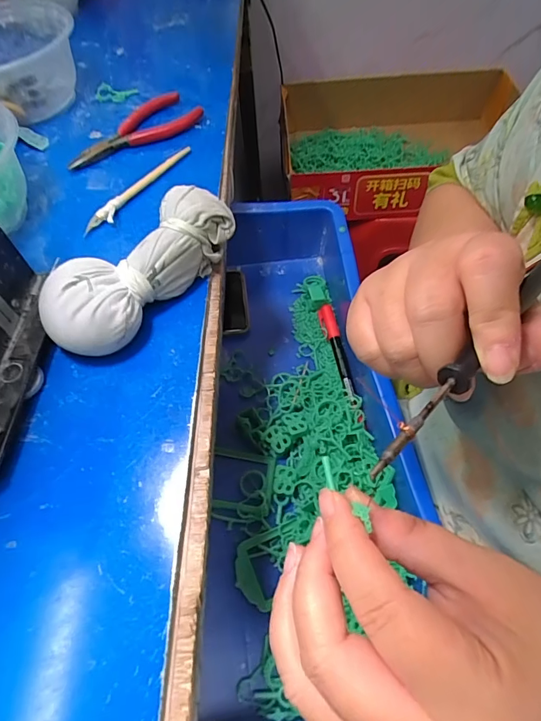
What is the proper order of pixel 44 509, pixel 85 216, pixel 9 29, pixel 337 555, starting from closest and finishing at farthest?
pixel 337 555, pixel 44 509, pixel 85 216, pixel 9 29

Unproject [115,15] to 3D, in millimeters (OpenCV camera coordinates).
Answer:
(-171, -382, 472)

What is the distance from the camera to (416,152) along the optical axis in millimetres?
777

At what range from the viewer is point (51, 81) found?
400 mm

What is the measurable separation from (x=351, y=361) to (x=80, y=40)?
44.7cm

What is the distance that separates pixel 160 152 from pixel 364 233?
43.8 cm

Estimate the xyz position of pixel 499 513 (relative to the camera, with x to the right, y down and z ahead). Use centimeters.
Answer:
(13.8, 9.2, 25.7)

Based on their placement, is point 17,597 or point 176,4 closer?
point 17,597

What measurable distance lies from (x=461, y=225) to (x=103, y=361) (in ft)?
0.90

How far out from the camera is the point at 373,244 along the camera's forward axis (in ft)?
2.44

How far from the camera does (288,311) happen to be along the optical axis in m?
0.46

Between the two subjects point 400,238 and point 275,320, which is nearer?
point 275,320

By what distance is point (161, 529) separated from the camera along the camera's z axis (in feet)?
0.69

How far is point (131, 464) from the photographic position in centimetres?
23.0

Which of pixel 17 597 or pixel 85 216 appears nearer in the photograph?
pixel 17 597

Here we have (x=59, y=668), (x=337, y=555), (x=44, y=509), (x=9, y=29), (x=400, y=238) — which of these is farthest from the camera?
(x=400, y=238)

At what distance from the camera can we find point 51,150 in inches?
14.95

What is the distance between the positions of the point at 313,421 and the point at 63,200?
28.1cm

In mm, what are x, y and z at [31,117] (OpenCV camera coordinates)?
(-220, -224, 393)

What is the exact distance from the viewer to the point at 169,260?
10.28 inches

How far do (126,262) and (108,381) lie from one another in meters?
0.07

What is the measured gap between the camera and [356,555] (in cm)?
13.8

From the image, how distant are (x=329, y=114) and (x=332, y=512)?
0.82 m
